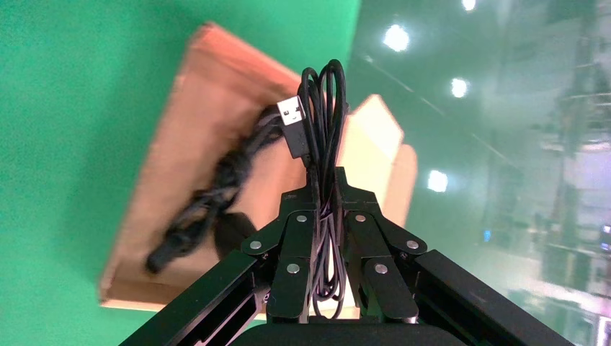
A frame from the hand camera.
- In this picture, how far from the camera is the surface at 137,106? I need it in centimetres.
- roughly 28.5 centimetres
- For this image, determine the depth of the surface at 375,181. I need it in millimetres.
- roughly 475 millimetres
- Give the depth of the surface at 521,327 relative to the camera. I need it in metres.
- roughly 0.071 metres
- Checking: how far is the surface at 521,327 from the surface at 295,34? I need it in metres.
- roughly 0.385 metres
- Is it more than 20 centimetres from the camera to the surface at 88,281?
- yes
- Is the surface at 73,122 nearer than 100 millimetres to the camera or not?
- no
